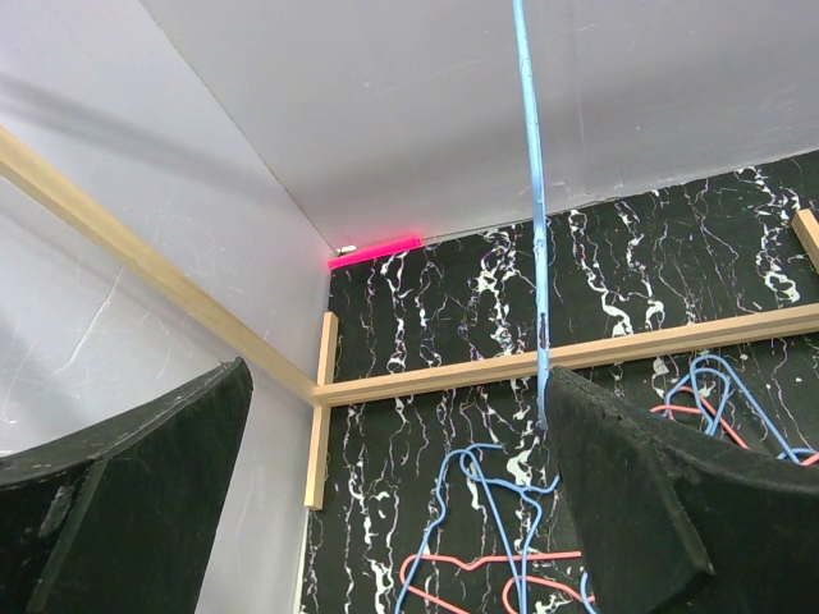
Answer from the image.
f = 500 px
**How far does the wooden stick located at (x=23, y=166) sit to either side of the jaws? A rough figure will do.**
Left 250 mm

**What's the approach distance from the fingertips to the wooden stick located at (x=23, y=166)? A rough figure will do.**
Around 202 mm

